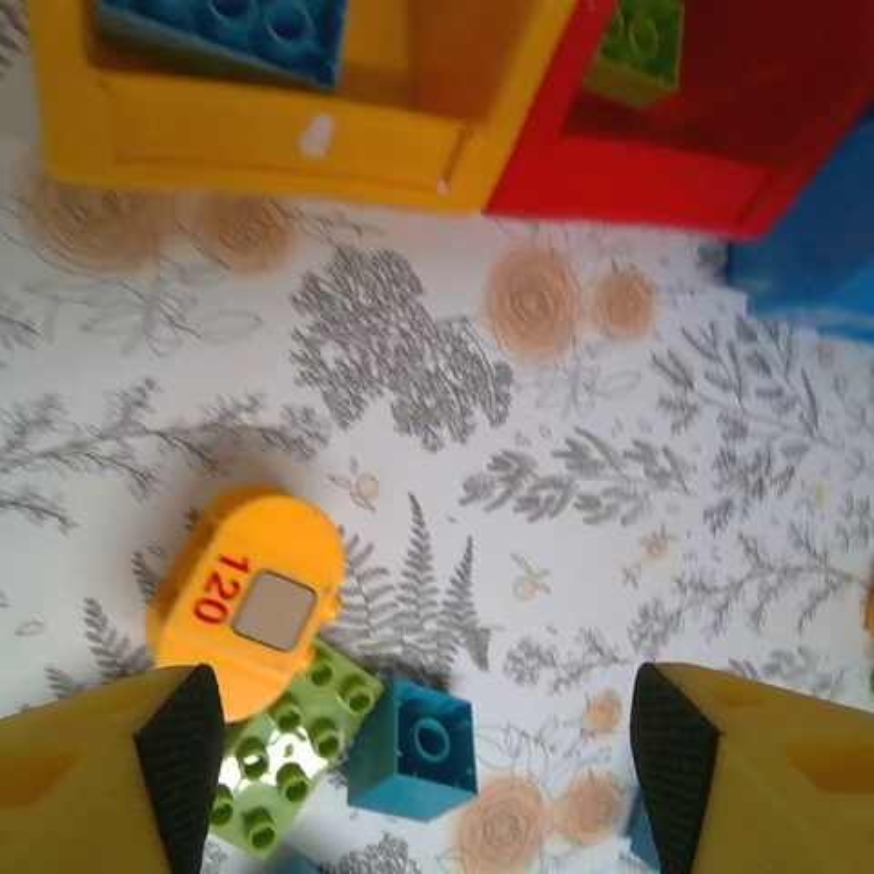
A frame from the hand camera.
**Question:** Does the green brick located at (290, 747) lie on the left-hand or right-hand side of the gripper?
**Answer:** left

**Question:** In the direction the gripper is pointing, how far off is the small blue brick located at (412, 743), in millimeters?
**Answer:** 89

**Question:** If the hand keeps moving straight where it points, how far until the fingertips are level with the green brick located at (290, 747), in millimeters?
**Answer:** 84

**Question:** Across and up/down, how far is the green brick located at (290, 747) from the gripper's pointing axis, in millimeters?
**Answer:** left: 40 and down: 108

